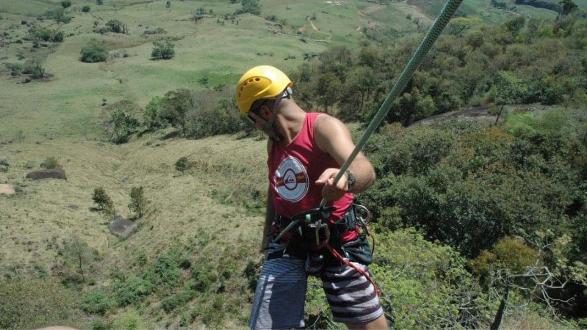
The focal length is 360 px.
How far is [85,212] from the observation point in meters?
31.4

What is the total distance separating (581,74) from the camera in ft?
129

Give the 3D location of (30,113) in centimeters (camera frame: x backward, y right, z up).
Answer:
(-6381, -4690, 910)

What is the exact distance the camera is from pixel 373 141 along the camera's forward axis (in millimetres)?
29312

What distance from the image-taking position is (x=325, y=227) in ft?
9.35

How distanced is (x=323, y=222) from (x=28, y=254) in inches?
1094

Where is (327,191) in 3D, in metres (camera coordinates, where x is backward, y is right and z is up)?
(-2.39, 0.22, -0.18)

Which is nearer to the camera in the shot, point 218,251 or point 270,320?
point 270,320

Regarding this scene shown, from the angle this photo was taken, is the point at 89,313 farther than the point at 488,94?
No

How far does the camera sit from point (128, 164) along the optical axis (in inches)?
1905

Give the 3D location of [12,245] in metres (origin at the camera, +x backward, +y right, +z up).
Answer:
(-23.95, -18.77, -5.41)

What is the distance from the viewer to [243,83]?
9.54 ft

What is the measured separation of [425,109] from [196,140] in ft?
103

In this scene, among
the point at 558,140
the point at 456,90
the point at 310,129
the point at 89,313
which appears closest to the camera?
the point at 310,129

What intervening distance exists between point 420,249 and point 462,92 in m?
39.2

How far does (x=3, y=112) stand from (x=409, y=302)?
7857 centimetres

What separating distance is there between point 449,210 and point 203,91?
55220 millimetres

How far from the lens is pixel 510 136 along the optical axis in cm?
2409

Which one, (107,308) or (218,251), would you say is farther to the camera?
(218,251)

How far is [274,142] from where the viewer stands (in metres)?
3.17

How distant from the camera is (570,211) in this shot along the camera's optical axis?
19.4 metres

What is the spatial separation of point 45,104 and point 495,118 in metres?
75.5

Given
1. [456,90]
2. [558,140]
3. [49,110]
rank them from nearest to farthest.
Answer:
[558,140]
[456,90]
[49,110]
